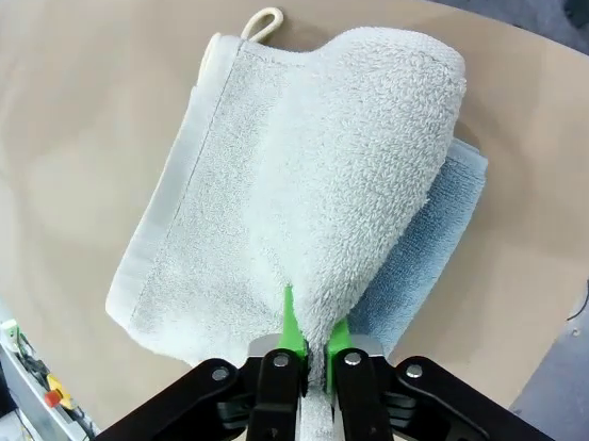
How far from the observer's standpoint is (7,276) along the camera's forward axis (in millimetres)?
571

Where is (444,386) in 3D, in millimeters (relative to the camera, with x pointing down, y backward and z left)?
(44, -91, -40)

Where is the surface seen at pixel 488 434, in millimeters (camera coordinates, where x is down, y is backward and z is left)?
(50, -72, -45)

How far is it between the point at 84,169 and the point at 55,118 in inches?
3.69

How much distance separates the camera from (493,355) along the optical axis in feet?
0.648

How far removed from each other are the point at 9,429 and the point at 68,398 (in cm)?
84.9

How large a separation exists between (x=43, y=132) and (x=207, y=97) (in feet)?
1.106

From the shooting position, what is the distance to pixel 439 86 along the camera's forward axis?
0.120m

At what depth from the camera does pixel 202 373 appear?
101mm

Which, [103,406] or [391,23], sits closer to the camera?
[391,23]

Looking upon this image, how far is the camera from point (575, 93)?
0.510ft

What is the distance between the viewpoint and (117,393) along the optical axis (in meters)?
0.416

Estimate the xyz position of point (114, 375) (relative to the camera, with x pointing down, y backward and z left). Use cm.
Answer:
(18.9, -41.0, 21.9)

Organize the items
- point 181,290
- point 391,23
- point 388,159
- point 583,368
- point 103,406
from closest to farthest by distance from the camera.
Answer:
point 388,159 → point 391,23 → point 181,290 → point 103,406 → point 583,368

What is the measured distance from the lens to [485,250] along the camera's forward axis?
0.193 m

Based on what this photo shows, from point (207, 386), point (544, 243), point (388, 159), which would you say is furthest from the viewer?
point (544, 243)

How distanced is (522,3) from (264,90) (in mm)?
1038

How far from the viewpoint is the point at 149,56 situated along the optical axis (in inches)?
11.49

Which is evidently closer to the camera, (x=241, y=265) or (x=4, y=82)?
(x=241, y=265)

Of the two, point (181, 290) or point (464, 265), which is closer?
point (464, 265)

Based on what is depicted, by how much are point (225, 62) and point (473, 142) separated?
14.2 cm

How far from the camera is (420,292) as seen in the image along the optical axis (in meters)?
0.194

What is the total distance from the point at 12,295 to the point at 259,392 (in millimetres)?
717
